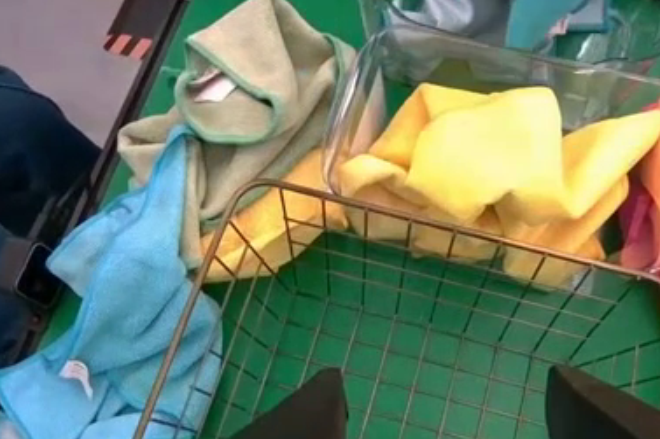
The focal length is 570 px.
Prompt: To set a cup down as far from the blue towel @ [72, 411] as possible, which side of the image should it go on, left or right?
Response: right

Prompt: Taking x to grow rightward, would the offset dx = x_centre - x_object for the blue towel @ [72, 411] be negative or positive?
Response: positive

